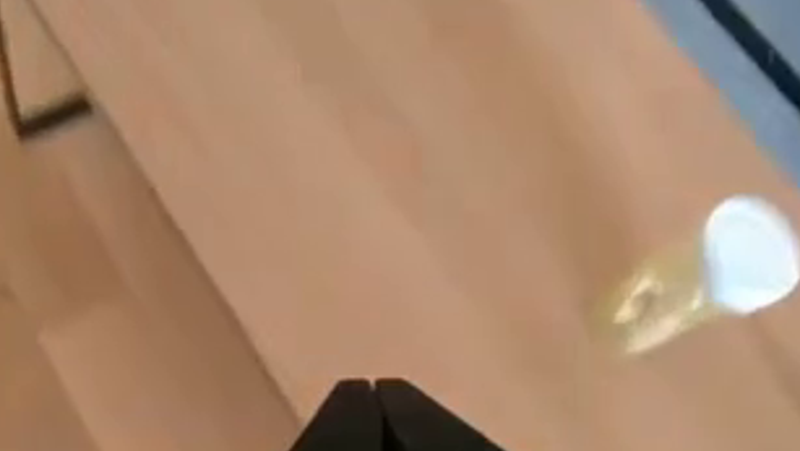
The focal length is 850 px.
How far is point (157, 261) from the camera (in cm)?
40.2
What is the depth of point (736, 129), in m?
0.304
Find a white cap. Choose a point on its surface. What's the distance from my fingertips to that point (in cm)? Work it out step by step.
Where the fingertips would meet: at (378, 425), depth ≈ 10.9 cm
White cap: at (751, 243), depth ≈ 21.0 cm
Forward = object depth - fingertip depth = 21.0 - 10.9 = 10.1 cm
Right of the fingertips ≈ 10.3 cm
Down from the fingertips ≈ -2.8 cm
Total distance = √(forward² + right² + down²) = √(10.1² + 10.3² + (-2.8)²) = 14.7 cm
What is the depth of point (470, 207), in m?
0.271
